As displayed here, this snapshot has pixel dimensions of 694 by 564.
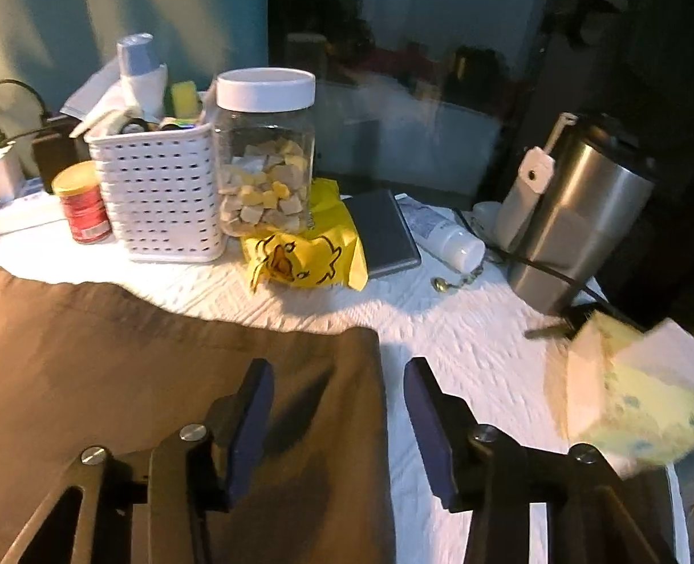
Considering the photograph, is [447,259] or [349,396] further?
[447,259]

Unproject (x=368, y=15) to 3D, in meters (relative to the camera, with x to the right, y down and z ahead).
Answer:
(0.025, -0.279, 0.293)

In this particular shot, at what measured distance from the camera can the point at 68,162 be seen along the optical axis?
0.833 ft

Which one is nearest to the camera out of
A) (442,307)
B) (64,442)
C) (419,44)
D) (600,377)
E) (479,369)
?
(64,442)

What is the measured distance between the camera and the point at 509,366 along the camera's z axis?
232 millimetres

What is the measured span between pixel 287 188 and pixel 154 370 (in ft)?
0.466

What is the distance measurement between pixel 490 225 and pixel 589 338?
138 millimetres

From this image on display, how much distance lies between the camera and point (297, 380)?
0.666 feet

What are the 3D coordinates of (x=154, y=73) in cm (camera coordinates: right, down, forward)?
(-14.4, -15.5, 20.1)

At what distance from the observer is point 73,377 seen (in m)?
0.151

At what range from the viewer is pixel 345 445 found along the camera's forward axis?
17.3 centimetres

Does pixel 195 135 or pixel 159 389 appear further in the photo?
pixel 195 135

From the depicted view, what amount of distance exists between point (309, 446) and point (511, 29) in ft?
1.445

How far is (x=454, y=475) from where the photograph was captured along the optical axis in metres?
0.067

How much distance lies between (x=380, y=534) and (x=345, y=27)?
1.391ft

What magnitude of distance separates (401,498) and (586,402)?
13.4 centimetres

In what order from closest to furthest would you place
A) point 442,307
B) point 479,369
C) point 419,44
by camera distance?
1. point 479,369
2. point 442,307
3. point 419,44

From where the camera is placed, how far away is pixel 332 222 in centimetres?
25.6

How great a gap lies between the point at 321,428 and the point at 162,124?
0.214 m

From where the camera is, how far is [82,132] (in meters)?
0.227

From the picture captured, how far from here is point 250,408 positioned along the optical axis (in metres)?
0.088

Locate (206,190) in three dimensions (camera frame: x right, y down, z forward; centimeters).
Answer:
(-9.8, -6.4, 22.7)

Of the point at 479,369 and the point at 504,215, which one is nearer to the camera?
the point at 479,369
